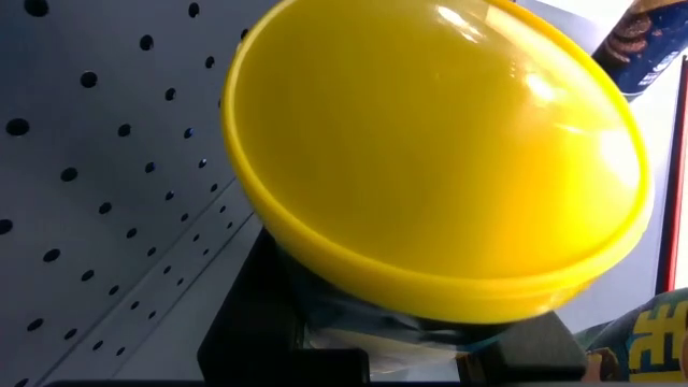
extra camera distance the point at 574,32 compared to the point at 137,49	295 millimetres
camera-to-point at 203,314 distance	228 millimetres
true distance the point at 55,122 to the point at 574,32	513 millimetres
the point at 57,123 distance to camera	118 millimetres
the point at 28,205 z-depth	123 millimetres
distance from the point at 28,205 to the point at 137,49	68 millimetres
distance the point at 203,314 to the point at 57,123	150 millimetres
